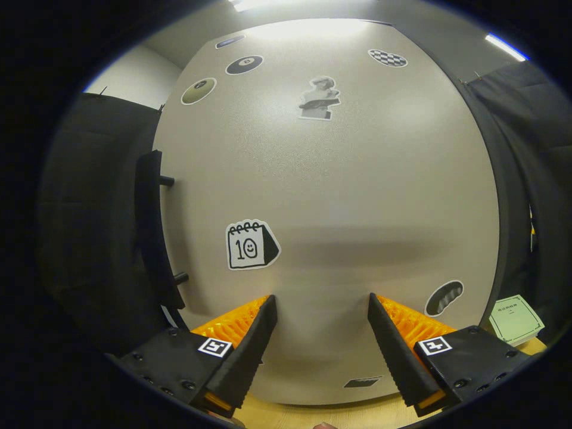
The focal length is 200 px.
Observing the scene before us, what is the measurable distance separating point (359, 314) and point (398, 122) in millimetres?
208

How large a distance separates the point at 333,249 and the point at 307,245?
0.068 ft

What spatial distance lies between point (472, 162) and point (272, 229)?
221mm

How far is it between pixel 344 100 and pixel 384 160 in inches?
3.10

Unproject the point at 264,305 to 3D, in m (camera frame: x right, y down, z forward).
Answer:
(-0.019, 0.076, 0.126)

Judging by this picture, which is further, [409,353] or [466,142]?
[466,142]

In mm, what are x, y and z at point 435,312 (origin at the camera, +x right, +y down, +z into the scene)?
(147, 117, 124)

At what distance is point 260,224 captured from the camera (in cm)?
15.4

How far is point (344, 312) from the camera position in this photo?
14.1cm

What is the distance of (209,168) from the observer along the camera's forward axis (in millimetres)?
164

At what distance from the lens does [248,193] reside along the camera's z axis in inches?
6.16

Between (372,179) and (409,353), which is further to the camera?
(372,179)

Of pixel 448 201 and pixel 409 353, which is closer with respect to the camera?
pixel 409 353

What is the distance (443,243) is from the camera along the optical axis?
12.7cm

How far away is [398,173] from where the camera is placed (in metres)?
0.14

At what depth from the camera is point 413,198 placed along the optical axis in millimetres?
134

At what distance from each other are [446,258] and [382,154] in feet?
0.42

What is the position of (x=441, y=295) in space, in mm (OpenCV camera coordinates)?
(149, 93, 124)

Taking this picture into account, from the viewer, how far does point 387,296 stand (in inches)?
5.31

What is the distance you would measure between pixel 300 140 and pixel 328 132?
26mm

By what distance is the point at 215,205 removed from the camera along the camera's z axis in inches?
6.36
